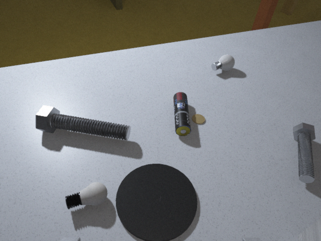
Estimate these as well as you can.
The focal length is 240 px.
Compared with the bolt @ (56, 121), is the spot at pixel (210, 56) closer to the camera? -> no
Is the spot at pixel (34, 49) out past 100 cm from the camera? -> yes
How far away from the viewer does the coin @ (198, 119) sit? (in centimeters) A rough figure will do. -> 35
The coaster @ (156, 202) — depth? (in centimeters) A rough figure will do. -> 25
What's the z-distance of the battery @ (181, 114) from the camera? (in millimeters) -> 324
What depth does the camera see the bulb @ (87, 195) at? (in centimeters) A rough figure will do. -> 24
